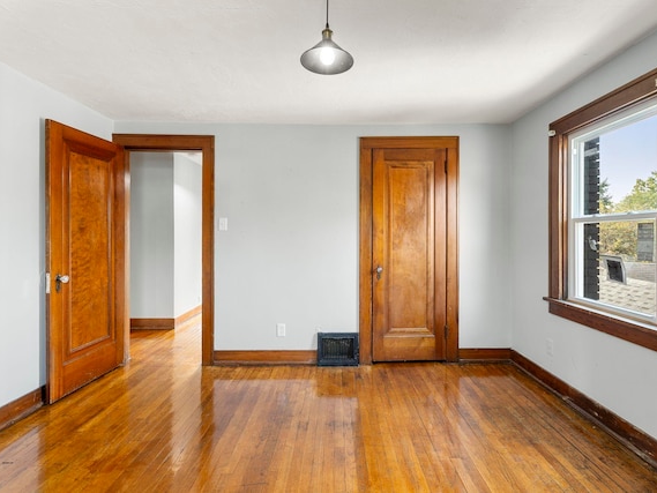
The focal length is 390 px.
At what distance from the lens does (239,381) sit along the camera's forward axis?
11.2ft

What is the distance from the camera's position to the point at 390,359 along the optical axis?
3.85 metres

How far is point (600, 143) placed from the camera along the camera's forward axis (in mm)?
2698

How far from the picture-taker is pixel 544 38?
7.15 ft

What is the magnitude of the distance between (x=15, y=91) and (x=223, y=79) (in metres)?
1.41

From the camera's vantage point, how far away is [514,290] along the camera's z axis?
381cm

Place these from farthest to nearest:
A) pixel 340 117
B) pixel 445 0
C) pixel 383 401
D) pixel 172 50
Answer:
1. pixel 340 117
2. pixel 383 401
3. pixel 172 50
4. pixel 445 0

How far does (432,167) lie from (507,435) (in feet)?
8.01

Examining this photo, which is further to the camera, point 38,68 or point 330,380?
point 330,380

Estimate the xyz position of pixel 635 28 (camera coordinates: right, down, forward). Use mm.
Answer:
(1678, -1191, 2062)

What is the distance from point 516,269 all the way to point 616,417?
1611 millimetres

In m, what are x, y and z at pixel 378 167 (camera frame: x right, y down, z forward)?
(0.50, -0.78, 3.84)

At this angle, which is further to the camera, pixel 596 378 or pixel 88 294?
pixel 88 294

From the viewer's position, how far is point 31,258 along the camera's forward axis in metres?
2.91

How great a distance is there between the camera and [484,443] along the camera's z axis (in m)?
2.33

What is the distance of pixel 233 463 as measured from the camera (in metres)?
2.17

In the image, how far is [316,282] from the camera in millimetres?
3898

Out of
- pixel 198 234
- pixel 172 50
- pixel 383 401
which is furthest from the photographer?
pixel 198 234

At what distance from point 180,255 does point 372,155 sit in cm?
330

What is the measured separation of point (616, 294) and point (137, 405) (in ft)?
11.5

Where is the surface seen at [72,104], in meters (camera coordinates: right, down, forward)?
(-2.13, -1.18, 3.30)

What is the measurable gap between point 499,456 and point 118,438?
91.0 inches

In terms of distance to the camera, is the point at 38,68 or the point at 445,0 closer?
the point at 445,0
